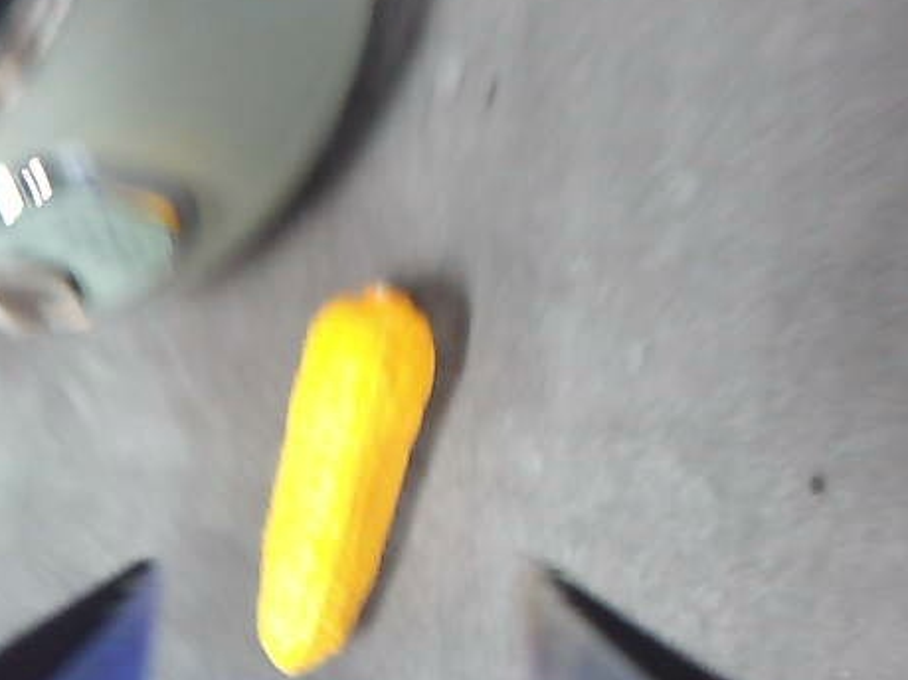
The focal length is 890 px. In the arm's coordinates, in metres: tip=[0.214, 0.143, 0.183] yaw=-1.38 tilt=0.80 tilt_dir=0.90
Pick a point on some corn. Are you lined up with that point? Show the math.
Corn: at (366, 368)
Going straight down, the gripper lands at: (677, 614)
Gap right in the picture ≈ -0.080 m
Gap up in the picture ≈ 0.075 m
Picture right, in the arm's axes = (cos(yaw), sin(yaw)) = (cos(-1.38), sin(-1.38)) = (0.190, -0.982)
Picture up, in the arm's axes = (-sin(yaw), cos(yaw)) = (0.982, 0.190)
Move = gap right * picture right + gap up * picture up = -0.080 * (0.190, -0.982) + 0.075 * (0.982, 0.190) = (0.058, 0.093) m
Goal = tip + move = (0.214, 0.143) + (0.058, 0.093) = (0.272, 0.236) m
Length of the move = sqrt(0.058^2 + 0.093^2) = 0.110 m
Lined up (within 0.02 m)? 0.110 >= 0.02, so no
